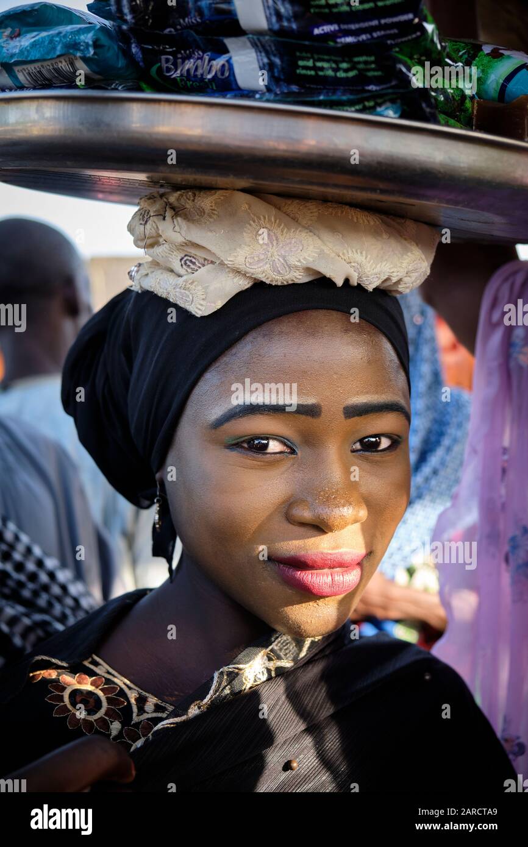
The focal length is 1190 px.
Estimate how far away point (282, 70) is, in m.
0.497
